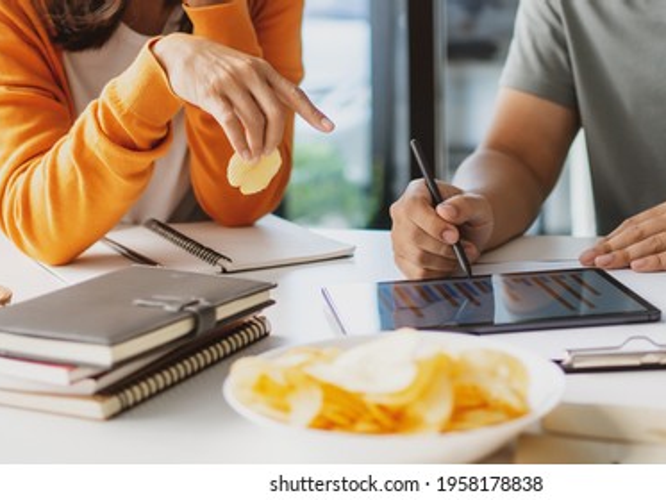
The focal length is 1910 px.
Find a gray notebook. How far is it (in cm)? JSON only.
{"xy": [113, 316], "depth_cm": 146.0}
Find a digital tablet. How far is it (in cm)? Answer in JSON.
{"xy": [491, 304], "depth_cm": 168.2}
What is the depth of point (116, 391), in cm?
142.9
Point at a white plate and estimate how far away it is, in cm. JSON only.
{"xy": [416, 443], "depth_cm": 127.1}
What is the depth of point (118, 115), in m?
1.87
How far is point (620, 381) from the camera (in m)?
1.48
